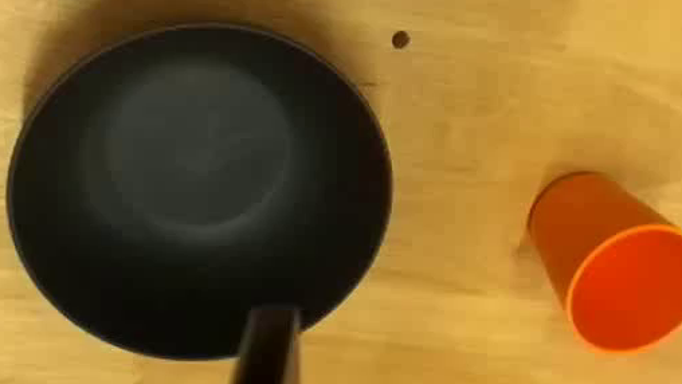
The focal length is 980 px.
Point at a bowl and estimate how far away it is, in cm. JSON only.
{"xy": [199, 168], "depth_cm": 50.8}
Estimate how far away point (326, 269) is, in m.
0.51
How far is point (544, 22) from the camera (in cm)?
51.2
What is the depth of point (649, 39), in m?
0.53
